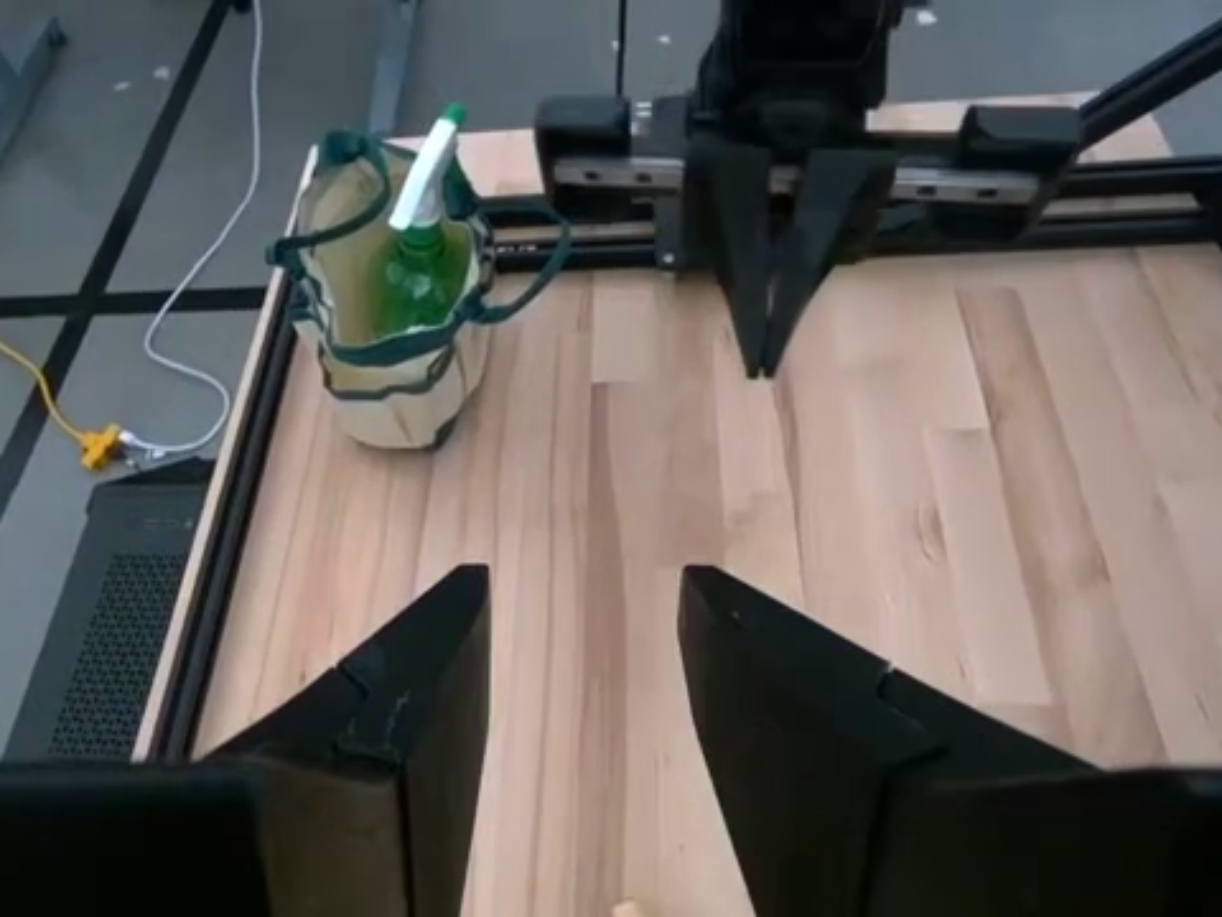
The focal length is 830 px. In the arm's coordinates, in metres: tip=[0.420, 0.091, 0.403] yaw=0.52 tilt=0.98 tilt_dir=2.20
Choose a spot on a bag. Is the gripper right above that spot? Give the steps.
Bag: at (403, 378)
Where the gripper would land: below the picture
Error right in the picture ≈ -0.126 m
Error up in the picture ≈ 0.299 m
Picture right, in the arm's axes = (cos(yaw), sin(yaw)) = (cos(0.52), sin(0.52)) = (0.868, 0.497)
Picture up, in the arm's axes = (-sin(yaw), cos(yaw)) = (-0.497, 0.868)
Move = error right × picture right + error up × picture up = -0.126 × (0.868, 0.497) + 0.299 × (-0.497, 0.868) = (-0.258, 0.197) m
Goal = tip + move = (0.420, 0.091) + (-0.258, 0.197) = (0.162, 0.288) m
Length of the move = √((-0.258)² + 0.197²) = 0.325 m
Lined up (within 0.02 m)? 0.325 ≥ 0.02, so no
